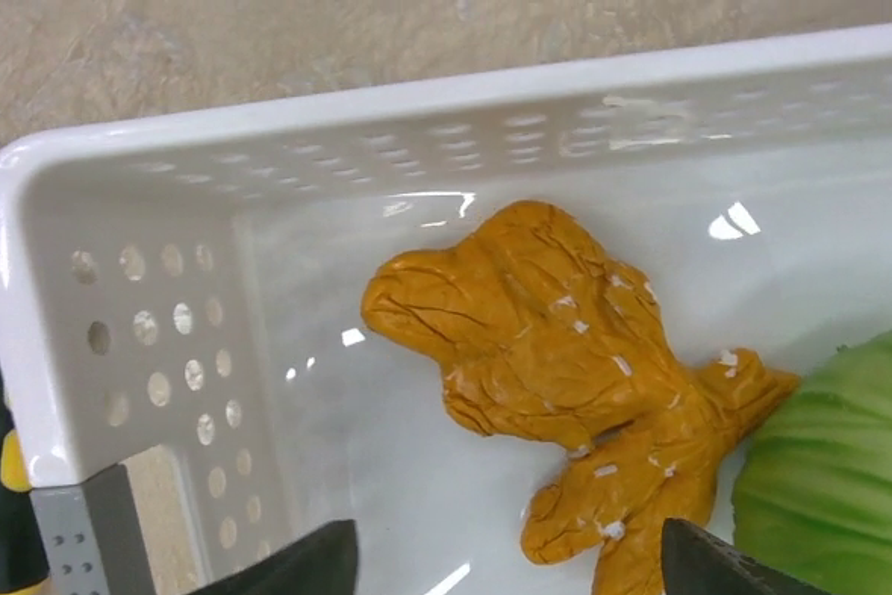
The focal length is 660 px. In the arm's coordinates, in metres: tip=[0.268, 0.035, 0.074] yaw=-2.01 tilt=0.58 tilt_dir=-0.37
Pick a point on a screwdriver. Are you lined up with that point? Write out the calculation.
Screwdriver: pixel (11, 566)
Where the gripper would land: (514, 452)
Offset right in the picture ≈ -0.157 m
Offset up in the picture ≈ -0.034 m
Picture right, in the arm's axes = (cos(yaw), sin(yaw)) = (cos(-2.01), sin(-2.01)) = (-0.425, -0.905)
Picture up, in the arm's axes = (-sin(yaw), cos(yaw)) = (0.905, -0.425)
Move = offset right * picture right + offset up * picture up = -0.157 * (-0.425, -0.905) + (-0.034) * (0.905, -0.425) = (0.036, 0.157) m
Goal = tip + move = (0.268, 0.035) + (0.036, 0.157) = (0.304, 0.192) m
Distance to move = sqrt(0.036^2 + 0.157^2) = 0.161 m
Lined up (within 0.02 m)? 0.161 >= 0.02, so no
